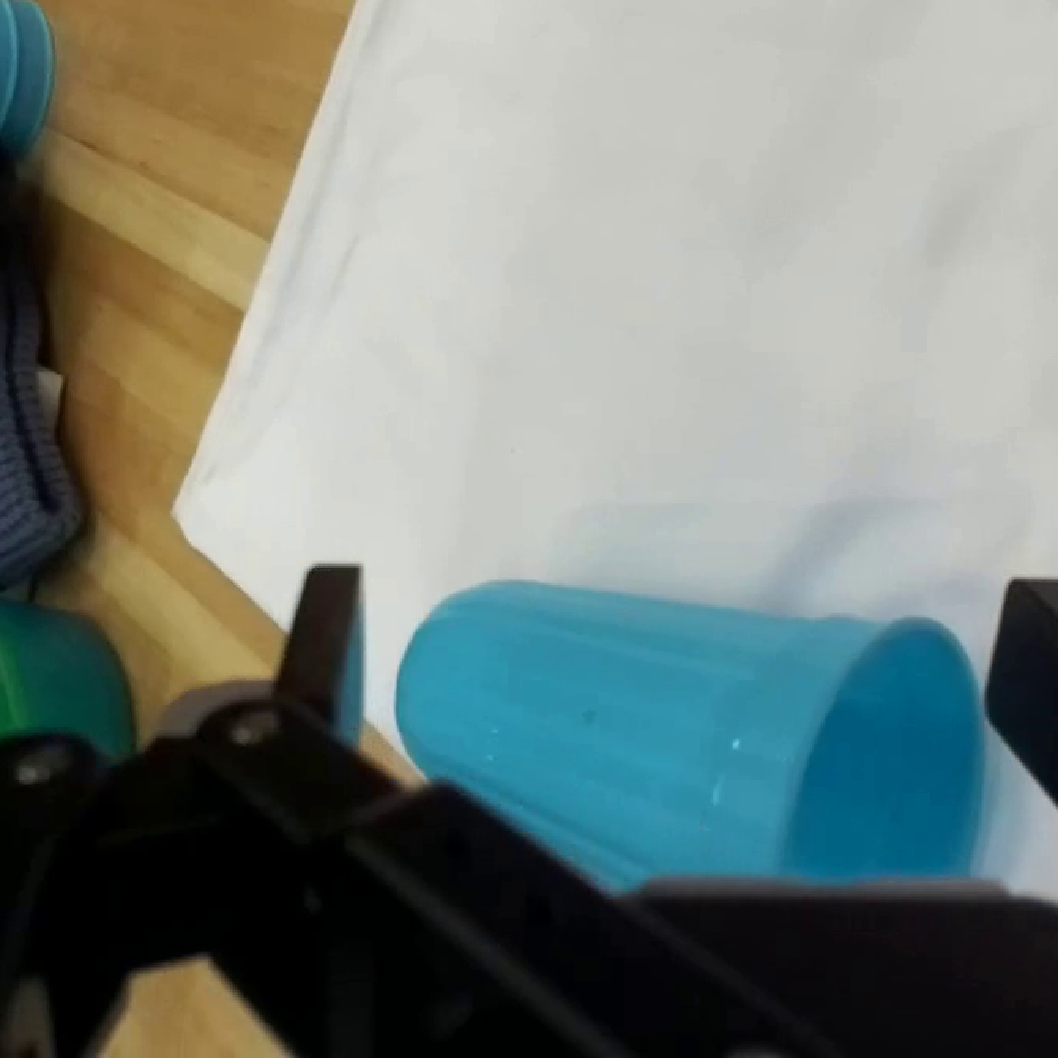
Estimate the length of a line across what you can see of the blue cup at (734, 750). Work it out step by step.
Physical span ≈ 13.2 cm
Edges: (398, 721), (982, 773)
Span in pixels = √((982 − 398)² + (773 − 721)²) = 586 px
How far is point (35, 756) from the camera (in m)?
0.103
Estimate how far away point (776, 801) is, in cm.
20.3
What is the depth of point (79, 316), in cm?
49.1
